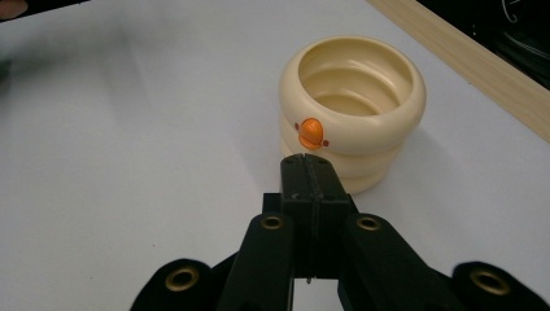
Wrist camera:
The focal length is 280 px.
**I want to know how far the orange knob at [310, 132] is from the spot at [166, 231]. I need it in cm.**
The real-world distance between the orange knob at [310, 132] and the spot at [166, 231] is approximately 15.2cm.

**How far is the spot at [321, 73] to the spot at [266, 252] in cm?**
As the crow flies, the spot at [321, 73] to the spot at [266, 252] is 19.9cm.

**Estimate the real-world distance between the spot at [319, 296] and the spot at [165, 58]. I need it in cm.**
Between the spot at [319, 296] and the spot at [165, 58], the distance is 32.3cm.

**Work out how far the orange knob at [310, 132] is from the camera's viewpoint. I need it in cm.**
The orange knob at [310, 132] has a depth from the camera of 17.9cm.

